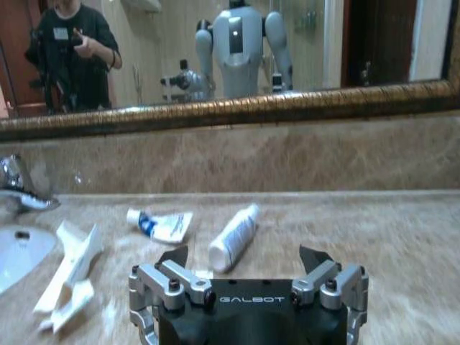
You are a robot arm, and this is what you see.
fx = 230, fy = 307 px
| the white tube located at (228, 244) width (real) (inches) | 1.7 |
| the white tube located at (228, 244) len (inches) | 5.4 |
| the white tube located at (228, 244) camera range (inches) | 13.9 |
